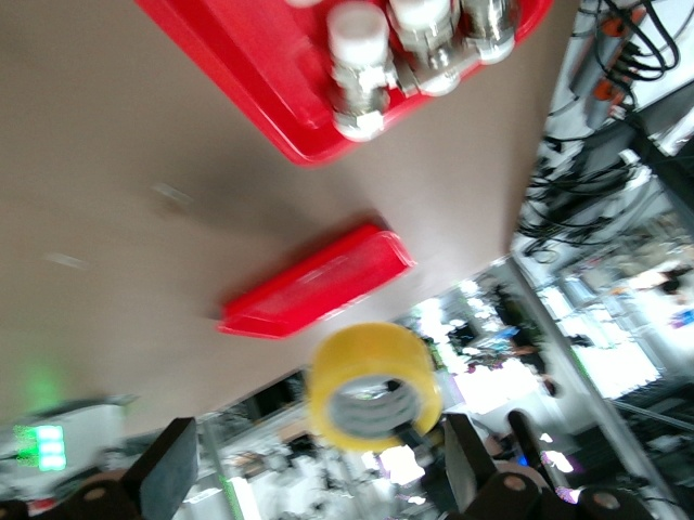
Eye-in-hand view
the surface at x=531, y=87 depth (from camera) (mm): 514
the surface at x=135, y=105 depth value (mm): 307
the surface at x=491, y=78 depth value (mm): 466
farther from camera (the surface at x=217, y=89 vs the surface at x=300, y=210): surface at x=300, y=210
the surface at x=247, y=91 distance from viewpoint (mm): 308
